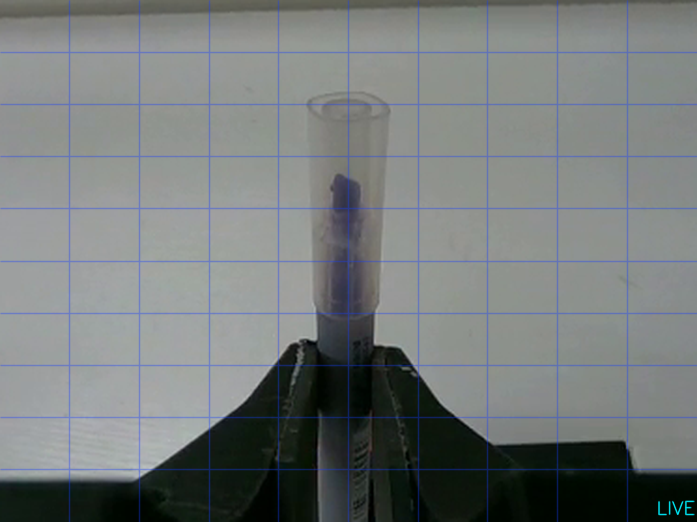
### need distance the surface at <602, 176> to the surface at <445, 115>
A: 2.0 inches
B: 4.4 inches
B: 4.4 inches

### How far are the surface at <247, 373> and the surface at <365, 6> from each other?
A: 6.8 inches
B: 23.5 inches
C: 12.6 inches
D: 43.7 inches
C: 12.6 inches

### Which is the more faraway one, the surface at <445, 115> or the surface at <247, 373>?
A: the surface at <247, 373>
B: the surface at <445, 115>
B: the surface at <445, 115>

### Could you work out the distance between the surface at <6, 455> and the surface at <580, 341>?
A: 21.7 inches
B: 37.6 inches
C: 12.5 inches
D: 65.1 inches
C: 12.5 inches

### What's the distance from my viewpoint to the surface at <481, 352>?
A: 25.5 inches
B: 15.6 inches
B: 15.6 inches

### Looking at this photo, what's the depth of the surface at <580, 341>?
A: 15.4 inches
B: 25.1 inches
A: 15.4 inches

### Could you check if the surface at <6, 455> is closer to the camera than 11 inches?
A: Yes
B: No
B: No

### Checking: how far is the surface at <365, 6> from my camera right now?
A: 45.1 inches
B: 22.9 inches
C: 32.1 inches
B: 22.9 inches

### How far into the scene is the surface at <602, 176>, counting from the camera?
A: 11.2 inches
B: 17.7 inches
B: 17.7 inches

